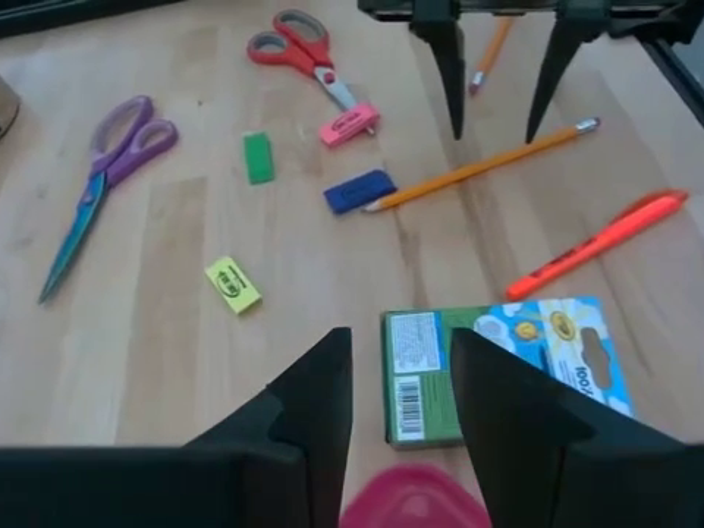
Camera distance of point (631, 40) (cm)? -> 39.8 cm.
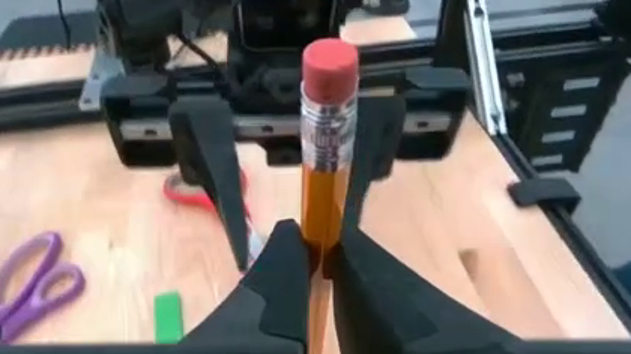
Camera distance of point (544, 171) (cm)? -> 71.8 cm.
